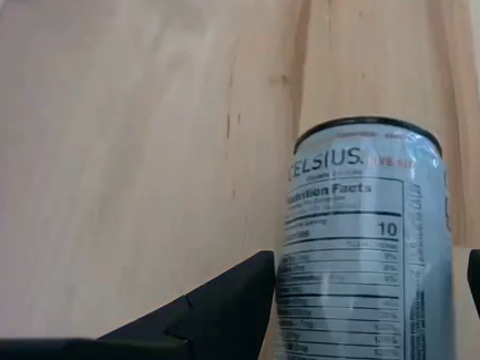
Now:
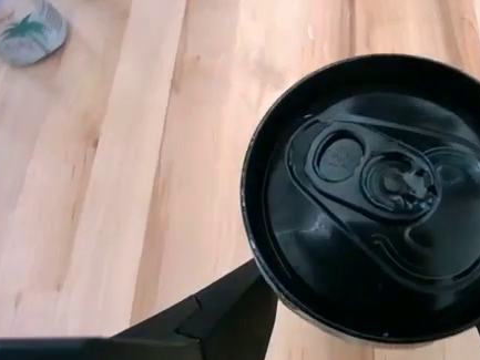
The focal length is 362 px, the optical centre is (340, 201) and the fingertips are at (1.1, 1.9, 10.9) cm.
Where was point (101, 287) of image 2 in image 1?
out of view
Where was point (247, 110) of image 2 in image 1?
[135, 51]
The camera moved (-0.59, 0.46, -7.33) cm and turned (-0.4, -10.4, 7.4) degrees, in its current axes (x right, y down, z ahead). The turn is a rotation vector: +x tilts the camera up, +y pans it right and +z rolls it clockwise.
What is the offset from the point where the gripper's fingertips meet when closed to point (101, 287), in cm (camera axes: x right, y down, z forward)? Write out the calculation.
Match in image 1: out of view, so can't triangulate
Depth by eye ~ 22.0 cm
Right of the camera ~ -14.7 cm
Down from the camera ~ 5.3 cm
From the fingertips = (right, down, depth) - fingertips = (-14.7, 5.3, 22.0) - (1.1, 1.9, 10.9) = (-15.8, 3.4, 11.1) cm
Between the fingers? no
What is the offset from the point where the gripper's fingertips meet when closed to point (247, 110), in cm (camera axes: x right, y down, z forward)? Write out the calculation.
Match in image 1: (135, 51)
Lens distortion: small
Corrected for the turn = (135, 51) rotated by (0.4, 10.4, -7.4) degrees = (198, 82)
Disparity in x = 198 - 247 = -49 px
Pixels from centre = 198 - 340 = -142 px
Depth = (focal length * move right - pixels from centre * move ahead) / disparity = (362 * (-0.59) - (-142) * (-7.33)) / (-49) = (-213.58 - 1040.86) / (-49) = -1254.44 / (-49) = 25.6 cm
Right of the camera = (x - centre x) * depth / focal length = (247 - 340) * 25.6 / 362 = -6.6 cm
Down from the camera = (y - centre y) * depth / focal length = (110 - 201) * 25.6 / 362 = -6.4 cm
From the fingertips = (right, down, depth) - fingertips = (-6.6, -6.4, 25.6) - (1.1, 1.9, 10.9) = (-7.7, -8.3, 14.7) cm
Between the fingers? no
